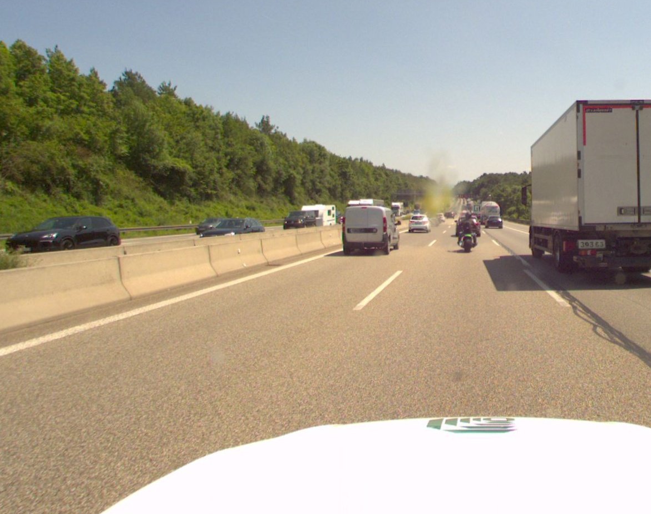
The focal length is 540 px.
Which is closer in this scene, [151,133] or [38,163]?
[38,163]

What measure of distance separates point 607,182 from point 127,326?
28.4 feet

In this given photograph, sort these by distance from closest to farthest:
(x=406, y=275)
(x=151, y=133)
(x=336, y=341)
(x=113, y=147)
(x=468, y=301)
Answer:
(x=336, y=341), (x=468, y=301), (x=406, y=275), (x=113, y=147), (x=151, y=133)

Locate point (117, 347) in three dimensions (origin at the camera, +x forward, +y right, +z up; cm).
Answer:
(724, -227, -101)

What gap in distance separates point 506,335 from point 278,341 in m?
2.80

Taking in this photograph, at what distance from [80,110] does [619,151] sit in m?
65.1

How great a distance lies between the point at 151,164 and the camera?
208 ft

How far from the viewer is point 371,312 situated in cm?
859

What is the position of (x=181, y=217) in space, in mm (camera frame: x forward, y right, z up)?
(64981, -14642, 4487)

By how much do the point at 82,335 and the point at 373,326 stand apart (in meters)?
3.77

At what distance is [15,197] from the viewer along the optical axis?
48165mm

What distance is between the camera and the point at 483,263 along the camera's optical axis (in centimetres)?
1627

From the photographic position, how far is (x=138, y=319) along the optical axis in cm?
926

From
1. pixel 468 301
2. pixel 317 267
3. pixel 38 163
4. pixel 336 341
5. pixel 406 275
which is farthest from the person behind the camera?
pixel 38 163

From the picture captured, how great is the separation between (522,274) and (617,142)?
169 inches

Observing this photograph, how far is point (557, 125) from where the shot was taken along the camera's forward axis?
1255 cm

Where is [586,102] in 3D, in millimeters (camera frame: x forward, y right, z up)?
(9809, 5244, 3064)

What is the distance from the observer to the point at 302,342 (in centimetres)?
684

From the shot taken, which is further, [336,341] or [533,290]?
[533,290]

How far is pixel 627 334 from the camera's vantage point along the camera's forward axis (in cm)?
606

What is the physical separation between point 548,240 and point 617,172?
253 inches

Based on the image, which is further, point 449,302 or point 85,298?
point 85,298

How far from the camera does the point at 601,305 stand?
8.01 metres
